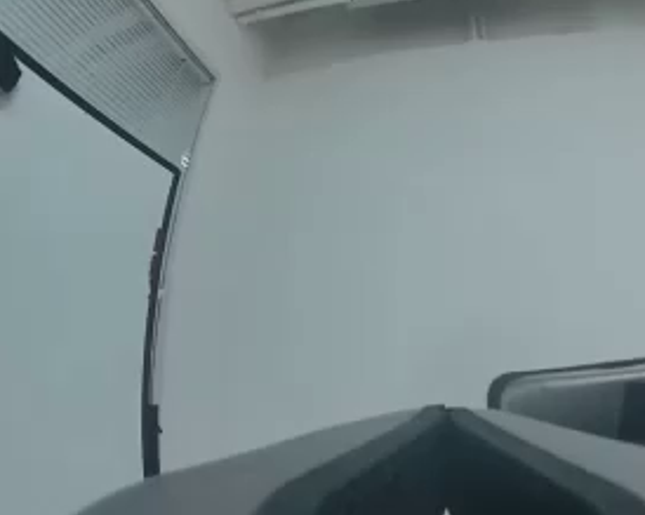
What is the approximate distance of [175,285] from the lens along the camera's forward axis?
1.33m

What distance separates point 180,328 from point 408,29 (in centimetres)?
168.3

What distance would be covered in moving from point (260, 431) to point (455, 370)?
29.19 inches

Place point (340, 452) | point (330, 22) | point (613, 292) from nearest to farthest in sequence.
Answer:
point (340, 452)
point (613, 292)
point (330, 22)

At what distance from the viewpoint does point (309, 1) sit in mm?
1447

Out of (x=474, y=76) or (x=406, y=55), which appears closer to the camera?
(x=474, y=76)

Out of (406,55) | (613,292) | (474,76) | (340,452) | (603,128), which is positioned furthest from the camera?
(406,55)

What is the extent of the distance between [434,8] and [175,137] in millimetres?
1401

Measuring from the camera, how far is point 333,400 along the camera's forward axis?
3.954 ft

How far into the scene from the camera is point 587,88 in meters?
1.09

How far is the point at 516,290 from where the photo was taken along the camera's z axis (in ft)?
3.40

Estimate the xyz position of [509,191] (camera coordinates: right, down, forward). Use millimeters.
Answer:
(658, -238, 1131)

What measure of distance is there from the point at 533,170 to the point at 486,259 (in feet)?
1.30

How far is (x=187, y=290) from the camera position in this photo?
1.38 meters

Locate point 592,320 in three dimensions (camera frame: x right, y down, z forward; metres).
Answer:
(0.833, 0.223, 0.901)

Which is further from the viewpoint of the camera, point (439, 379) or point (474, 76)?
point (474, 76)

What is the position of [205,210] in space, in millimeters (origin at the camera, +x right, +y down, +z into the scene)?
(-476, -185, 1490)

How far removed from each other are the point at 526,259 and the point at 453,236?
0.27 m

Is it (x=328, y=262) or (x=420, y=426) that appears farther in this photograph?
(x=328, y=262)

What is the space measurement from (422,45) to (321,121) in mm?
615

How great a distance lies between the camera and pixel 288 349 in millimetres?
1330

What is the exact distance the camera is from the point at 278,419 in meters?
1.27

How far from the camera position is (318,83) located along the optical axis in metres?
1.66
